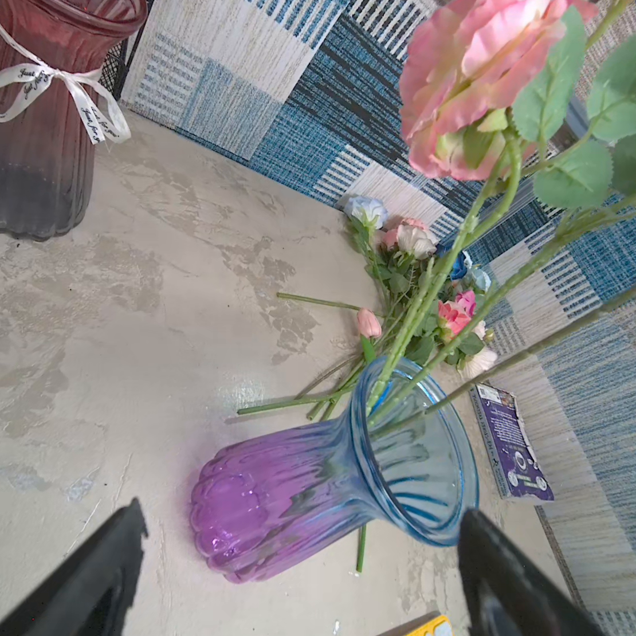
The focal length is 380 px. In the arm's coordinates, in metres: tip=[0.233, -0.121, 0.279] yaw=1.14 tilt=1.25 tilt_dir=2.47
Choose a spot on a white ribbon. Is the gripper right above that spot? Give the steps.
White ribbon: at (103, 128)
Where the gripper would land: (62, 619)
Gap right in the picture ≈ -0.098 m (measured parallel to the ground, though from here the point appears right of the landing spot)
Gap up in the picture ≈ 0.264 m
Picture right, in the arm's axes = (cos(yaw), sin(yaw)) = (cos(1.14), sin(1.14)) = (0.418, 0.909)
Picture up, in the arm's axes = (-sin(yaw), cos(yaw)) = (-0.909, 0.418)
Move = gap right × picture right + gap up × picture up = -0.098 × (0.418, 0.909) + 0.264 × (-0.909, 0.418) = (-0.281, 0.021) m
Goal = tip + move = (0.233, -0.121) + (-0.281, 0.021) = (-0.048, -0.100) m
Length of the move = √((-0.281)² + 0.021²) = 0.282 m
Lined up (within 0.02 m)? 0.282 ≥ 0.02, so no
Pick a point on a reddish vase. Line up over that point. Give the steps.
Reddish vase: at (27, 177)
Where the gripper would land: (62, 619)
Gap right in the picture ≈ -0.138 m
Gap up in the picture ≈ 0.261 m
Picture right, in the arm's axes = (cos(yaw), sin(yaw)) = (cos(1.14), sin(1.14)) = (0.418, 0.909)
Picture up, in the arm's axes = (-sin(yaw), cos(yaw)) = (-0.909, 0.418)
Move = gap right × picture right + gap up × picture up = -0.138 × (0.418, 0.909) + 0.261 × (-0.909, 0.418) = (-0.295, -0.016) m
Goal = tip + move = (0.233, -0.121) + (-0.295, -0.016) = (-0.062, -0.137) m
Length of the move = √((-0.295)² + (-0.016)²) = 0.295 m
Lined up before moving (within 0.02 m)? 0.295 ≥ 0.02, so no
